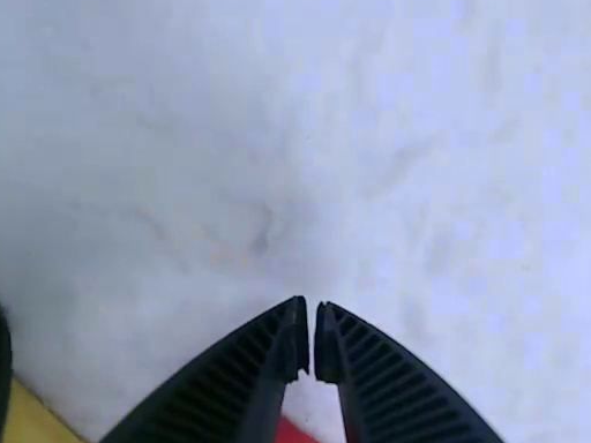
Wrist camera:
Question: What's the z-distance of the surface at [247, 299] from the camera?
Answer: 135 mm.

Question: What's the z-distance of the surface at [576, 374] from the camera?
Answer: 130 mm.

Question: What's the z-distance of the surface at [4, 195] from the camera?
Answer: 135 mm.

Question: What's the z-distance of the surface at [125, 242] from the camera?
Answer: 135 mm.

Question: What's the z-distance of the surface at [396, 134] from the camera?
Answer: 120 mm.

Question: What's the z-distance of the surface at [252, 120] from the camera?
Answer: 123 mm.

